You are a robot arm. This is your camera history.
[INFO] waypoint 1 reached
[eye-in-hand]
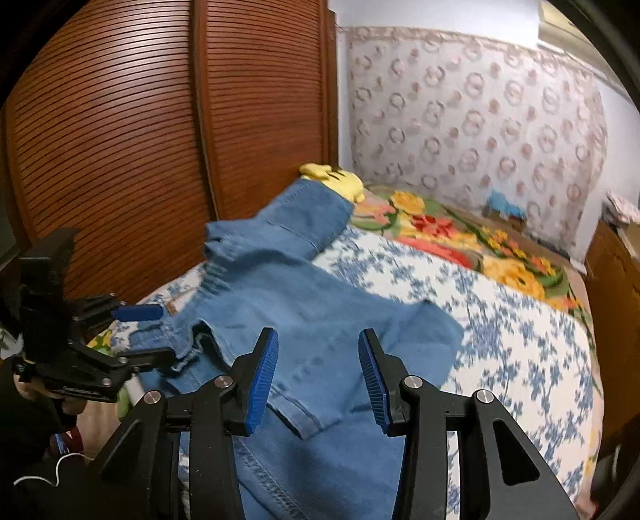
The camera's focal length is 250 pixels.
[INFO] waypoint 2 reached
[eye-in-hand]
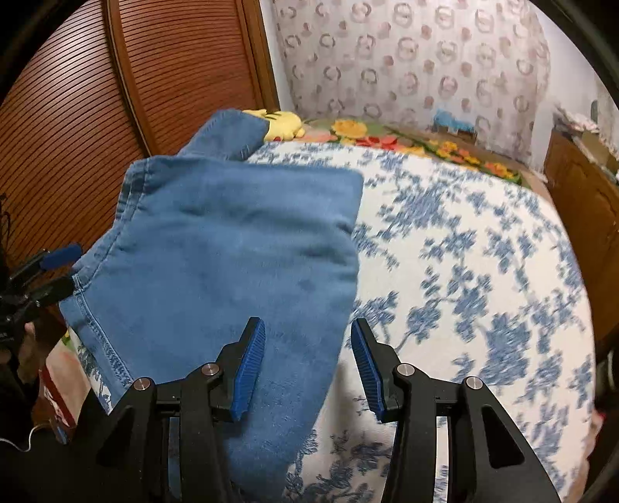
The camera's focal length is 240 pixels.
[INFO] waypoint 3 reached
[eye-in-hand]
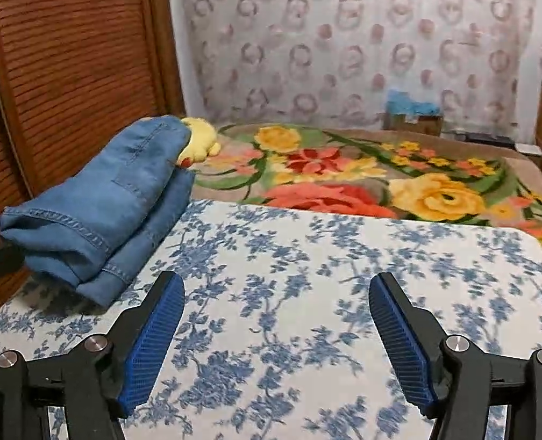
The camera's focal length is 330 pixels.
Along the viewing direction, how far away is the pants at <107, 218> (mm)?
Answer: That's 361 mm.
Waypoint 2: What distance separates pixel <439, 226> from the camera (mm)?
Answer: Pixel <439, 226> sits about 243 mm away.
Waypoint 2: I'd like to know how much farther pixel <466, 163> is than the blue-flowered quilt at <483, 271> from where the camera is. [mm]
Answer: The gap is 646 mm.
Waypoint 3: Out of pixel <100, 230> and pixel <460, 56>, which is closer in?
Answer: Closer: pixel <100, 230>
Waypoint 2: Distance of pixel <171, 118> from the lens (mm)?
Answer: The camera is 723 mm from pixel <171, 118>.
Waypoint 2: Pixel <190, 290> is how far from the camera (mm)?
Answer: I'd say 186 mm.
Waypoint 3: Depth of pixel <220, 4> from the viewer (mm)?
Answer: About 1788 mm from the camera.
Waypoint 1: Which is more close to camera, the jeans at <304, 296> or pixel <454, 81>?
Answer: The jeans at <304, 296> is closer.
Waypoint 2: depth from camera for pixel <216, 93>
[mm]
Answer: It's about 838 mm away.
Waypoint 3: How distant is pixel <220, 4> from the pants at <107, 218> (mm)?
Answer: Somewhere around 1940 mm.
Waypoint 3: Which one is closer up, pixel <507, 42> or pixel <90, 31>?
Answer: It looks like pixel <90, 31> is nearer.
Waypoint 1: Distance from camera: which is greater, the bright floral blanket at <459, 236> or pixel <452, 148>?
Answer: That would be pixel <452, 148>.
